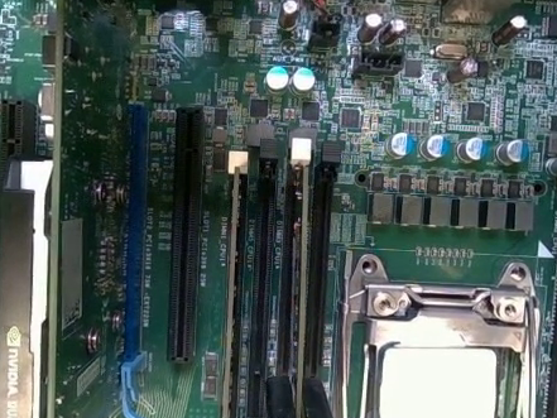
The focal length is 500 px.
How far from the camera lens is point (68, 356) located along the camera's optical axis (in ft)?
0.386

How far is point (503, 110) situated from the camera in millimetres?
189

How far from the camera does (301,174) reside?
17.5 centimetres

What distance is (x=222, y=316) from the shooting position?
182 mm

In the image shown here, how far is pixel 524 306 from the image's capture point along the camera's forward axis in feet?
0.606

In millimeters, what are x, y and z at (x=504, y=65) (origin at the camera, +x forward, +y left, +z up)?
(189, -83, 53)

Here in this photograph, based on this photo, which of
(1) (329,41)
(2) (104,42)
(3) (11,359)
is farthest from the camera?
(1) (329,41)

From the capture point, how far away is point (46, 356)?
0.368 feet

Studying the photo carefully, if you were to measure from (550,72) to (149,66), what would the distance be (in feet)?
0.483

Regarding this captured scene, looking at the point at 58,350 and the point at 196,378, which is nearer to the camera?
the point at 58,350

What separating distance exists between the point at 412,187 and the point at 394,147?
18mm

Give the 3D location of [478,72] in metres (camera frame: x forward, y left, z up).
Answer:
(0.188, -0.073, 0.050)

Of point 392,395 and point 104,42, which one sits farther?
point 392,395

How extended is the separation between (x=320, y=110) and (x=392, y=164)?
1.30 inches

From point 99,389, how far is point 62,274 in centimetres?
4.8

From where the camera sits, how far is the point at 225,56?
183 millimetres

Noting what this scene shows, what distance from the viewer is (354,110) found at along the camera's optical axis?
0.606 ft

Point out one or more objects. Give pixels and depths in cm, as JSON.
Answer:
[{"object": "black graphics card", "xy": [25, 323], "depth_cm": 11.0}, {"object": "CPU socket", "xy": [442, 374], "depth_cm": 18.0}, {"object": "white latch", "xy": [301, 150], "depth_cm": 16.5}]
